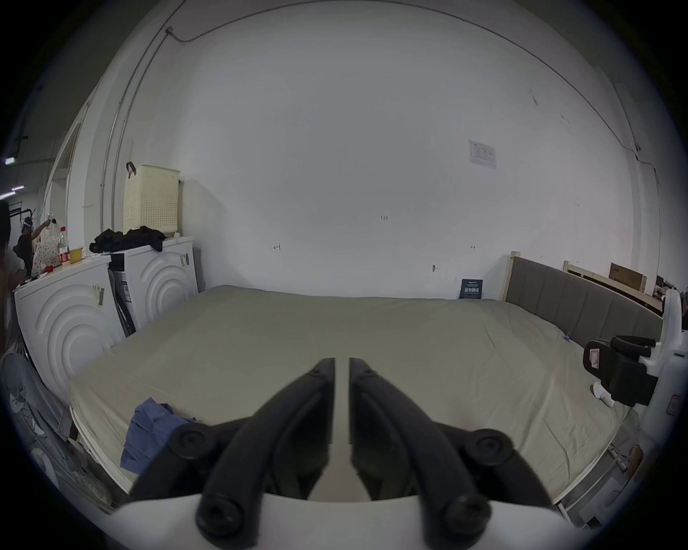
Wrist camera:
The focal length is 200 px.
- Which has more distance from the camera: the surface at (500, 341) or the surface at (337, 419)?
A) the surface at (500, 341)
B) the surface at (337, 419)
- A
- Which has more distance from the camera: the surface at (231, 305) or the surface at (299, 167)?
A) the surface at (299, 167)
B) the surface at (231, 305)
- A
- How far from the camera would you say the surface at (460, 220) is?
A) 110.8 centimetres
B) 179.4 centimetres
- A
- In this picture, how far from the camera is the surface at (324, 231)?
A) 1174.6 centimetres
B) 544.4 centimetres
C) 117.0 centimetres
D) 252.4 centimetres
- C
